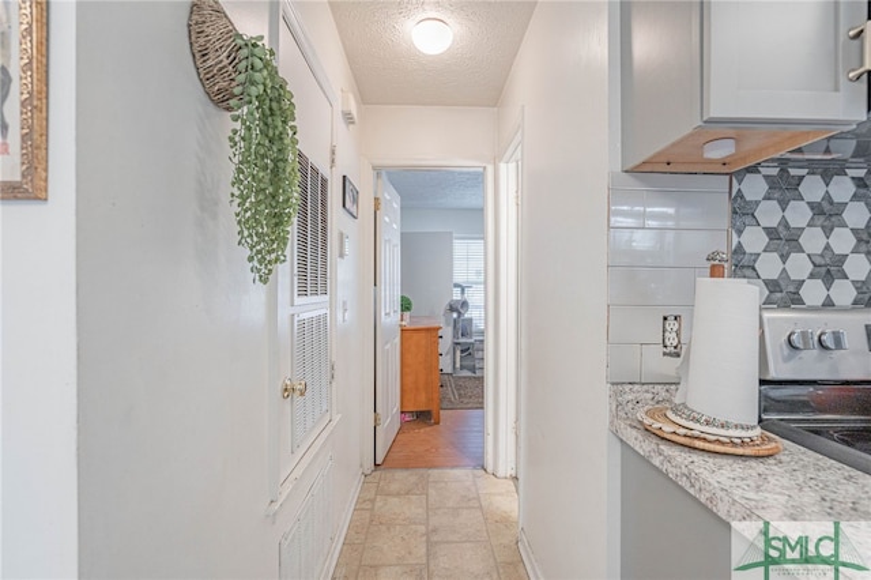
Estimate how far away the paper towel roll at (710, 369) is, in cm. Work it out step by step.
Endpoints: (716, 278), (716, 436)
True span: about 32.2 cm
Span in the image = 436 - 278 = 158 px
Focal length: about 420 px
Depth = focal length * true span / span in the image = 420 * 32.2 / 158 = 85.6 cm
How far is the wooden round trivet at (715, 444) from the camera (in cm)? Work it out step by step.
Endpoints: (637, 415), (780, 452)
True span: about 30.2 cm
Span in the image = sqrt((780 - 637)^2 + (452 - 415)^2) = 148 px
Depth = focal length * true span / span in the image = 420 * 30.2 / 148 = 85.7 cm
